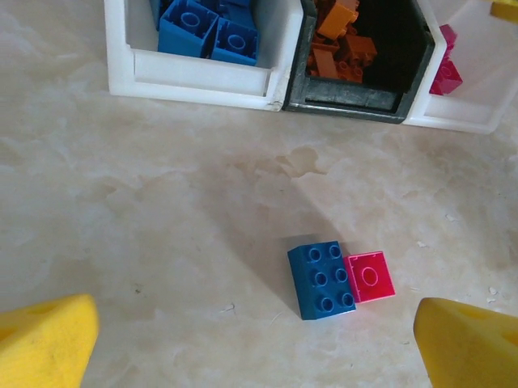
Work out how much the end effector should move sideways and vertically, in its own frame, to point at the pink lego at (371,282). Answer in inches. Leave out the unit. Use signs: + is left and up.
(-3.1, -3.1)
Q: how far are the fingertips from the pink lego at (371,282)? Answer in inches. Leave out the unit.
6.0
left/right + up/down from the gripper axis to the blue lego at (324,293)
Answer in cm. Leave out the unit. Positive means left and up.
(-4.5, -7.5)
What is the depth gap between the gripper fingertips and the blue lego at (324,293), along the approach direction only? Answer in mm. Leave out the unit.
90
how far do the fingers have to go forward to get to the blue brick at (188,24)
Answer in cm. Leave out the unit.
18.1
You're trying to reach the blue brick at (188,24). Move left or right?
left
